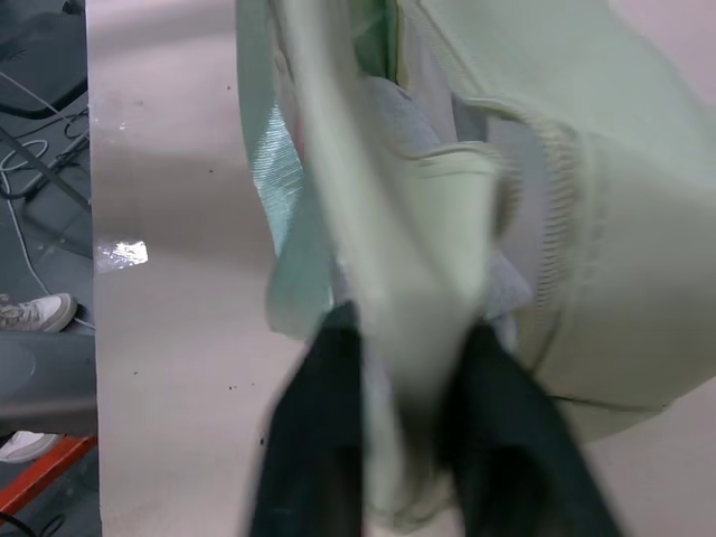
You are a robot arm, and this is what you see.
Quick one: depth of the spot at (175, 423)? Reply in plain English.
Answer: Close to 20.3cm.
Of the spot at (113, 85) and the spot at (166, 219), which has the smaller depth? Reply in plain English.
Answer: It looks like the spot at (166, 219) is nearer.
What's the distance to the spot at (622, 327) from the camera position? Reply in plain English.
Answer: Approximately 8.5cm.
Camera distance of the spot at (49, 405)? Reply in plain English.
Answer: I'd say 37.0cm.
